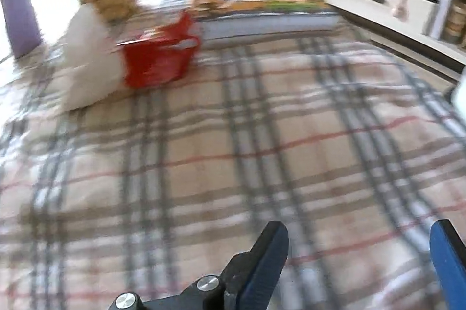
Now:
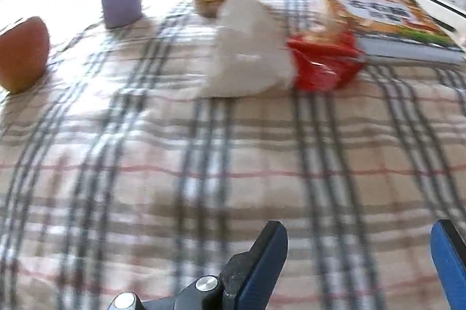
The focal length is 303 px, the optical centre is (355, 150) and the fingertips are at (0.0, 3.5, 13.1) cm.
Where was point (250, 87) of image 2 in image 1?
[95, 94]
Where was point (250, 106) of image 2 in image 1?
[97, 112]
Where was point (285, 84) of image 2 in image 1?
[121, 86]
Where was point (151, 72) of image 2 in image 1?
[37, 95]
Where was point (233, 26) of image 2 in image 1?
[71, 40]
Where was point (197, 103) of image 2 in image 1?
[59, 118]
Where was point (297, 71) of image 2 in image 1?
[128, 70]
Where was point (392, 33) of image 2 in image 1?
[251, 10]
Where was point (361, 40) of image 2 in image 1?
[206, 25]
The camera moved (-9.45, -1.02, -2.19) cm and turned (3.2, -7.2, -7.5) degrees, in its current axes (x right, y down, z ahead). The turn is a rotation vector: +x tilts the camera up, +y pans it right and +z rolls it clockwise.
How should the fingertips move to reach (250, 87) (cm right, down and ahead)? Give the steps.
Same point in image 1: (95, 94)
Lens distortion: too large to triangulate
Depth ≈ 21.2 cm
Right of the camera ≈ -7.8 cm
Down from the camera ≈ -4.7 cm
From the fingertips = (right, down, depth) - fingertips = (-7.8, -4.7, 21.2) - (0.0, 3.5, 13.1) = (-7.8, -8.2, 8.1) cm
Between the fingers? no
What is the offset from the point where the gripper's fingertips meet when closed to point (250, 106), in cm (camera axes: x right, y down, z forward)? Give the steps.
Same point in image 1: (97, 112)
Lens distortion: too large to triangulate
Depth ≈ 21.8 cm
Right of the camera ≈ -7.9 cm
Down from the camera ≈ -3.3 cm
From the fingertips = (right, down, depth) - fingertips = (-7.9, -3.3, 21.8) - (0.0, 3.5, 13.1) = (-7.9, -6.8, 8.7) cm
Between the fingers? no
